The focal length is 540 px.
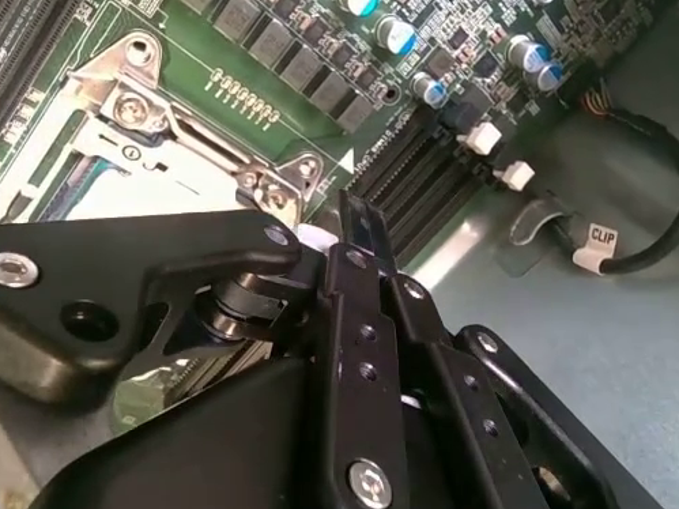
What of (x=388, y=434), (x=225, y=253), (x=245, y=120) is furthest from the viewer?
(x=245, y=120)

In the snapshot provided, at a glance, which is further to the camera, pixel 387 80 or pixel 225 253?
pixel 387 80

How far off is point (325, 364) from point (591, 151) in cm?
12.9

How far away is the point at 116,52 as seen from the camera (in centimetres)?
12.7

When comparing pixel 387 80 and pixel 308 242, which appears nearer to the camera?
pixel 308 242

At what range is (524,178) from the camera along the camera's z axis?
164 millimetres

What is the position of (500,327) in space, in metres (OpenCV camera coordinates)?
(0.051, 0.023, 0.173)

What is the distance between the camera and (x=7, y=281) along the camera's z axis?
66 mm

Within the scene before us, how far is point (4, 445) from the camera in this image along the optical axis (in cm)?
6.0

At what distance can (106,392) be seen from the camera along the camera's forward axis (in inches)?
2.66

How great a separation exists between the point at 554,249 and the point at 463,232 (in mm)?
35

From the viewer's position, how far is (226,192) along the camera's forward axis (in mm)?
150

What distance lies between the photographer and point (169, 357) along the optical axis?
97 millimetres

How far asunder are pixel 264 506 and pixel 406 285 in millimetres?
69

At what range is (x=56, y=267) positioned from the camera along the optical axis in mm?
72

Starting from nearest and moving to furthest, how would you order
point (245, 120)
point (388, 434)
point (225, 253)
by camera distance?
point (388, 434) < point (225, 253) < point (245, 120)

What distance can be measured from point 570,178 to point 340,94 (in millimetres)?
82

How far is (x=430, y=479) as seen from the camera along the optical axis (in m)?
0.077

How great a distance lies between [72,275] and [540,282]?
5.46 inches

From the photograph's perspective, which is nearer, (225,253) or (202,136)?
(225,253)

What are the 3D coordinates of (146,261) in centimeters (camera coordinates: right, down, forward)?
(-3.0, 0.1, 8.2)

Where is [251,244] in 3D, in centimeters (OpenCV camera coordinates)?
(-1.7, -0.2, 10.1)
